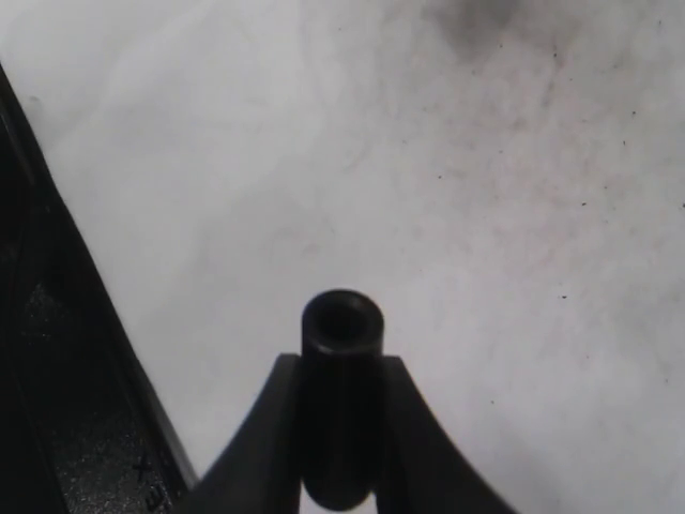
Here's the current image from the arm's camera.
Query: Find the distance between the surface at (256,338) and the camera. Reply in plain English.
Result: 26.4 cm or so.
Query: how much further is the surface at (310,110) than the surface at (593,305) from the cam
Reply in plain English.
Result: The surface at (310,110) sits 5.1 cm further back.
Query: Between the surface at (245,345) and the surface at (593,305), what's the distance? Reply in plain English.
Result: I get 16.2 cm.
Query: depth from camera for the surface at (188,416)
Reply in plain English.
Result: Approximately 26.0 cm.
